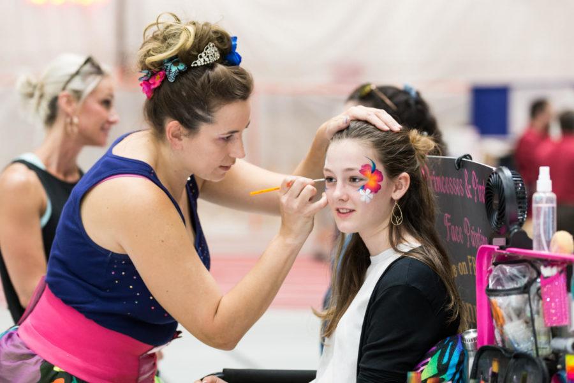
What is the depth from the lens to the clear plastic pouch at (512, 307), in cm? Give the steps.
Edges: (512, 260), (513, 350)
Actual size parallel to the image plane ≈ 15.5 cm
Apparent size = √((513 − 512)² + (350 − 260)²) = 90 px
Focal length ≈ 1640 px
Depth = focal length × actual size / apparent size = 1640 × 15.5 / 90 = 282.4 cm
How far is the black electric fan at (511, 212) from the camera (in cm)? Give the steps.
Edges: (502, 166), (510, 247)
Actual size parallel to the image plane ≈ 14.3 cm
Apparent size = √((510 − 502)² + (247 − 166)²) = 81 px
Depth = focal length × actual size / apparent size = 1640 × 14.3 / 81 = 289.5 cm
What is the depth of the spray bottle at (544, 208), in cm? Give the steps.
Edges: (544, 165), (544, 251)
Actual size parallel to the image plane ≈ 15.0 cm
Apparent size = 251 − 165 = 86 px
Depth = focal length × actual size / apparent size = 1640 × 15.0 / 86 = 286.0 cm
